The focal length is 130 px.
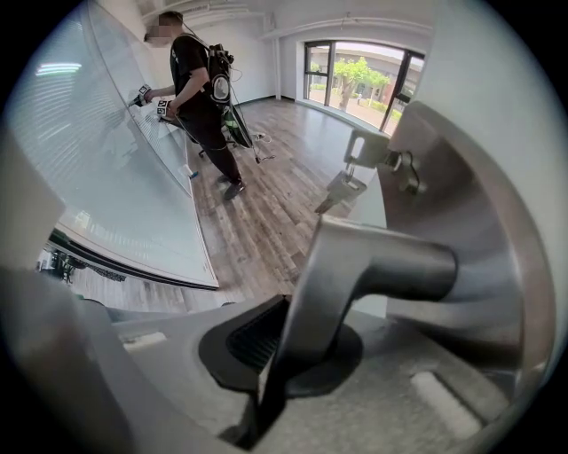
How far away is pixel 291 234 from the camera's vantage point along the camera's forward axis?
1.18 m

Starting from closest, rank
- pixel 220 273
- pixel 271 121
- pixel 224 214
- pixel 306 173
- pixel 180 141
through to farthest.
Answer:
pixel 220 273 < pixel 224 214 < pixel 306 173 < pixel 180 141 < pixel 271 121

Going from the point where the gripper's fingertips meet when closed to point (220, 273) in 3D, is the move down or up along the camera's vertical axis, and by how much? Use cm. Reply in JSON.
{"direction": "down", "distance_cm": 33.7}

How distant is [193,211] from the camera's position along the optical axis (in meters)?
1.25

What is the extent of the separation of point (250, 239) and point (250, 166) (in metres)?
1.04

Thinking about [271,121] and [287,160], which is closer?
[287,160]

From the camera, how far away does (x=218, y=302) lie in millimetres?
895

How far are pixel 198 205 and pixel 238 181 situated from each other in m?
0.54

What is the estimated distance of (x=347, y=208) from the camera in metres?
1.28

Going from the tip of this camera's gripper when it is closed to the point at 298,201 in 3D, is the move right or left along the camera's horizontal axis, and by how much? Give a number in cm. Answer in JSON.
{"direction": "right", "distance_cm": 12.7}

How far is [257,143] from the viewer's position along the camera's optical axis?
1.91m

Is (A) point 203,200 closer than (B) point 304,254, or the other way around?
(B) point 304,254

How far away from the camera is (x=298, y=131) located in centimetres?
205.4

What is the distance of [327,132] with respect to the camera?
204.8 centimetres

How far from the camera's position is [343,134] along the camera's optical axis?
6.671 ft

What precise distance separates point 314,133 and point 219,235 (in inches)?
86.48

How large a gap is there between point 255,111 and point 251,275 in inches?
147.71

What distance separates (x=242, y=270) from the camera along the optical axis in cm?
103.3

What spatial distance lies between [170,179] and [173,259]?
34.63 inches

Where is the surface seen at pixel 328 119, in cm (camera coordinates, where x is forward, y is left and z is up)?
(237.6, -90.8, 232.4)

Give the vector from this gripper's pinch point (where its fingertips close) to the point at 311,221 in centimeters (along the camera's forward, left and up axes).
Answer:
(112.9, -23.3, 10.3)

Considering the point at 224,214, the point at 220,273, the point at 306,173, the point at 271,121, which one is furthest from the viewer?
the point at 271,121

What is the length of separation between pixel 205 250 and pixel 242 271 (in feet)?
1.31

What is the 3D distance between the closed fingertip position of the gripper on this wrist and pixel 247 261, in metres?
1.04

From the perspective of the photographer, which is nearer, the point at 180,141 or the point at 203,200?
the point at 203,200

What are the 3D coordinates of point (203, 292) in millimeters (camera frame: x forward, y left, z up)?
(909, 663, -524)

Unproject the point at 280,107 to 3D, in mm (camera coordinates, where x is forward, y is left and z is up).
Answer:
(2769, 151, 3046)
